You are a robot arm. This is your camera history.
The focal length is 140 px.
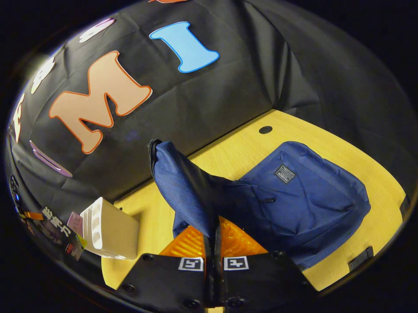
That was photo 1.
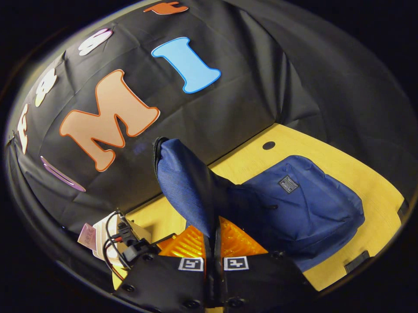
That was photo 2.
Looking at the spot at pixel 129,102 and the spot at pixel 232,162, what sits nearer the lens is the spot at pixel 129,102.
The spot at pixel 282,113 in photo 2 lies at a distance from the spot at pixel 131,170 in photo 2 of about 69.6 centimetres.
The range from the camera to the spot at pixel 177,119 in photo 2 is 47.2 centimetres.
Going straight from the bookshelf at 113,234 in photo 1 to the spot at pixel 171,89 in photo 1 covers 56.3 centimetres.
